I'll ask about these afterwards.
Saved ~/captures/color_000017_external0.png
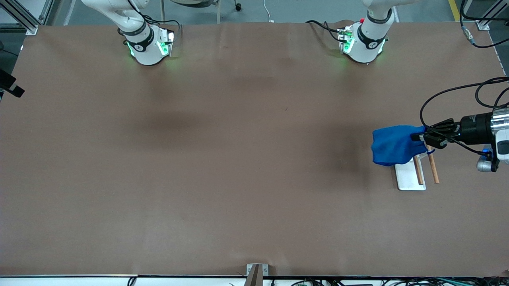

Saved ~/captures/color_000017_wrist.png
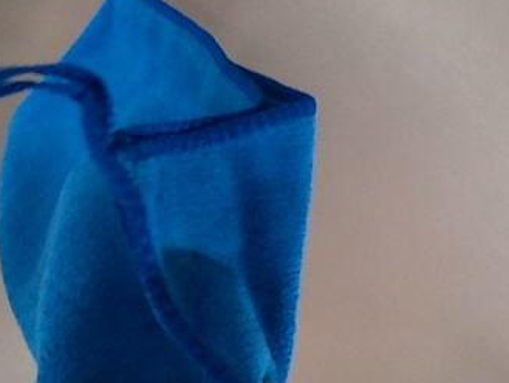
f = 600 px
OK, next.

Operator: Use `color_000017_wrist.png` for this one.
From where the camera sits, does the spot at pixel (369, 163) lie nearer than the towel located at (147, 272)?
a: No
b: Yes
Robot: a: No
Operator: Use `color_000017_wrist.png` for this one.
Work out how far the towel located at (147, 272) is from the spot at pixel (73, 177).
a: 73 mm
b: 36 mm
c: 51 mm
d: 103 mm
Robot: b: 36 mm
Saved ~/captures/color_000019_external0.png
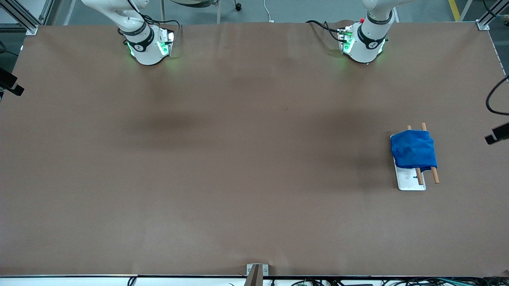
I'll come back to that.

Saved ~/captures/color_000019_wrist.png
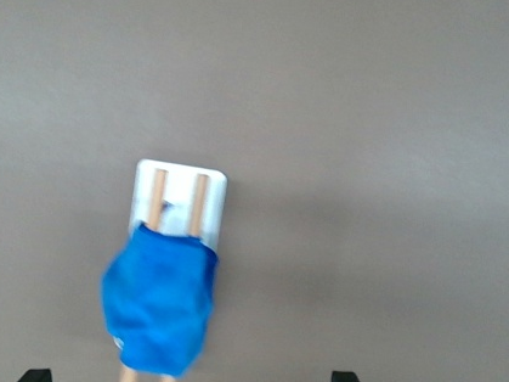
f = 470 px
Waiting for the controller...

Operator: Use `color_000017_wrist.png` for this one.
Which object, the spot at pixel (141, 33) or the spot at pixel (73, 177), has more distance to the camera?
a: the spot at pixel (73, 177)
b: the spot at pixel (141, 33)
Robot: b: the spot at pixel (141, 33)
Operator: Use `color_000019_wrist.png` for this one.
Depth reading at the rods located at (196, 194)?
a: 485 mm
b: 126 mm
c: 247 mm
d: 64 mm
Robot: a: 485 mm
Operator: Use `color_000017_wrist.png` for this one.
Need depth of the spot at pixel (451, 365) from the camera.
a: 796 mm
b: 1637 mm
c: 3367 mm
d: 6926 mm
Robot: a: 796 mm
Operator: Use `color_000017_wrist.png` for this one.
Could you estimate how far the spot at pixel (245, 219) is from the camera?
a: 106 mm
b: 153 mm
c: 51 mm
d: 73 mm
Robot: b: 153 mm
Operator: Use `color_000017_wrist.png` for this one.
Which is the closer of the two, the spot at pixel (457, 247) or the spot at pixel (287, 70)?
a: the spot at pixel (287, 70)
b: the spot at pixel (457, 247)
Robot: a: the spot at pixel (287, 70)
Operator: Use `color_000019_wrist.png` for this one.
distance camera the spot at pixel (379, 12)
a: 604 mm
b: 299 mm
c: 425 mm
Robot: a: 604 mm
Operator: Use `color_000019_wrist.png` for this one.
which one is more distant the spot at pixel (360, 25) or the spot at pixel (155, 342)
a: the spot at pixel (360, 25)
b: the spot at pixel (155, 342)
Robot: a: the spot at pixel (360, 25)
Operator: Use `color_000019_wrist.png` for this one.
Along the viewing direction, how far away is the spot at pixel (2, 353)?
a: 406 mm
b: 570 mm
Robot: b: 570 mm
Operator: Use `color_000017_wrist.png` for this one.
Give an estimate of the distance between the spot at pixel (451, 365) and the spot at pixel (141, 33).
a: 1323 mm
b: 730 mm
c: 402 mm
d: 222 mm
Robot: b: 730 mm
